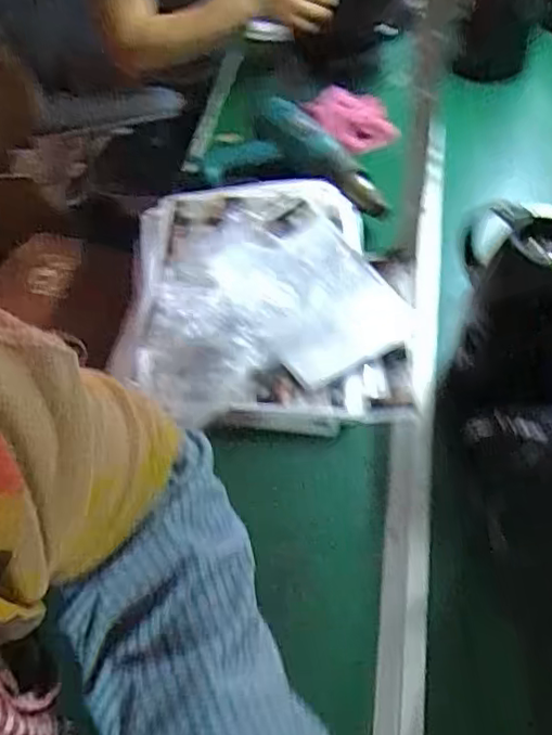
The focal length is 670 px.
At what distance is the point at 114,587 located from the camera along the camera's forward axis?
34.3cm

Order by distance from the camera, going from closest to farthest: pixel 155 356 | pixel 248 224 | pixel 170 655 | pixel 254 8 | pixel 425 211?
1. pixel 170 655
2. pixel 155 356
3. pixel 248 224
4. pixel 425 211
5. pixel 254 8

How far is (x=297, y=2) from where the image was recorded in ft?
3.505

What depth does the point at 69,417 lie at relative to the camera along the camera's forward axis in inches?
11.90

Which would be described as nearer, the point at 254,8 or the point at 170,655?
the point at 170,655

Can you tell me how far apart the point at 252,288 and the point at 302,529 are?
0.281 meters

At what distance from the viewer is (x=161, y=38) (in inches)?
41.78

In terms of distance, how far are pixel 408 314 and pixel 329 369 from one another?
0.128m

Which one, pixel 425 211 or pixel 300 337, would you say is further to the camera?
pixel 425 211

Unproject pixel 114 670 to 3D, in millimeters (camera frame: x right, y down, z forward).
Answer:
(-81, 153, 335)

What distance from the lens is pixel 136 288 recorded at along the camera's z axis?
765mm

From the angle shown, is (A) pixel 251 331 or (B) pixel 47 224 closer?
(A) pixel 251 331

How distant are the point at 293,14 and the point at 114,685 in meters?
1.057

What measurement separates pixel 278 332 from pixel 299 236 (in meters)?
0.162

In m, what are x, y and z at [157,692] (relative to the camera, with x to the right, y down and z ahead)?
(-0.056, 0.154, 0.315)

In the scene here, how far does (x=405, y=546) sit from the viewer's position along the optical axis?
0.619 m

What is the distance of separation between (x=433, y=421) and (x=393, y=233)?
0.920 feet

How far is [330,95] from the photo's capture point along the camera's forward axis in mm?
1016

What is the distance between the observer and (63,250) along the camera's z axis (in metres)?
1.391

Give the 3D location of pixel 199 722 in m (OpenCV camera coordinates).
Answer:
(-0.036, 0.164, 0.305)

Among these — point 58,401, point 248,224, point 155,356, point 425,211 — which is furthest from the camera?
point 425,211

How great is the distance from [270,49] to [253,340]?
0.788 m

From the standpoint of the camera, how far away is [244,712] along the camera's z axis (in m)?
0.318
